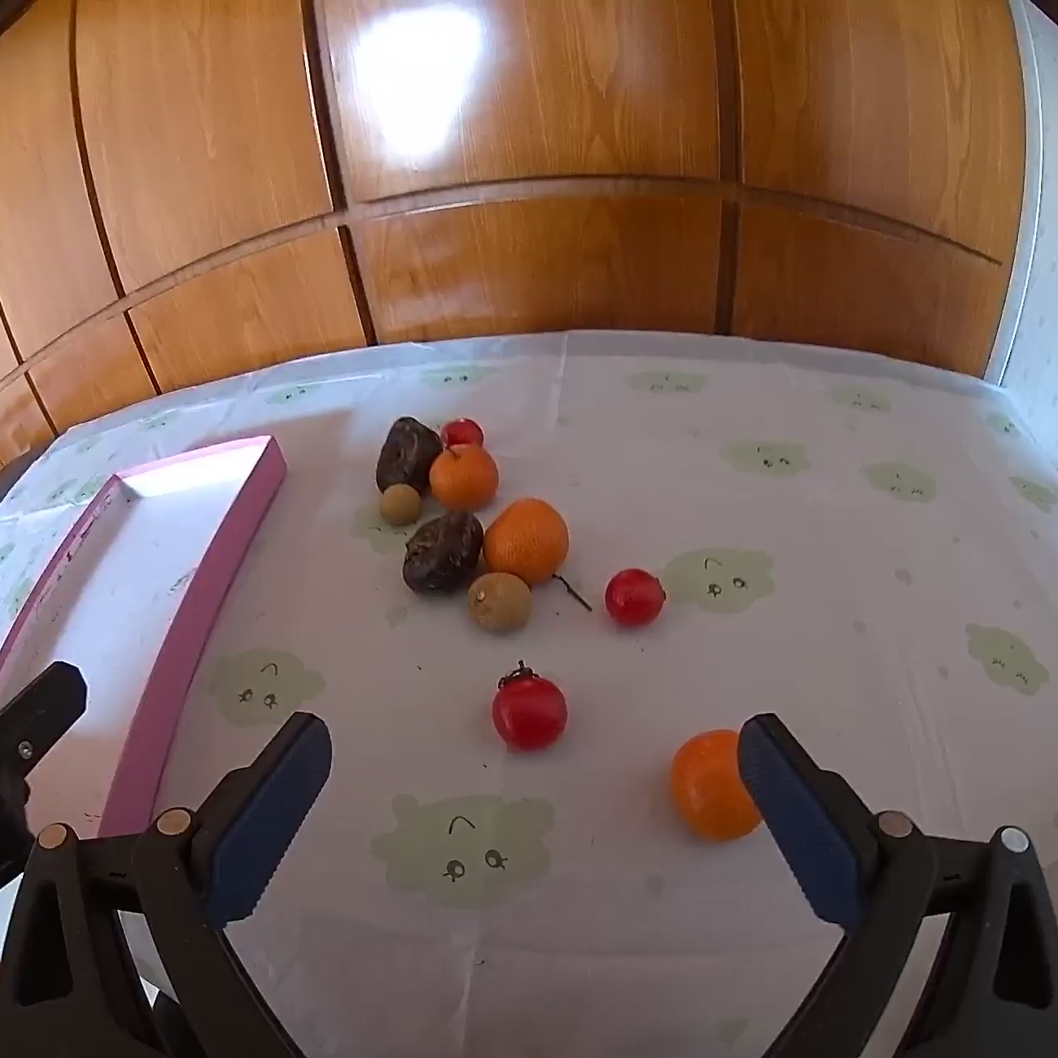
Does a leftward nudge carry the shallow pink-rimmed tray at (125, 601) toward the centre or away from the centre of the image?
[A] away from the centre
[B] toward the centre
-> A
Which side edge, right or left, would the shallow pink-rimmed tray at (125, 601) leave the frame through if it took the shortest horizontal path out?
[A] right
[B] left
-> B
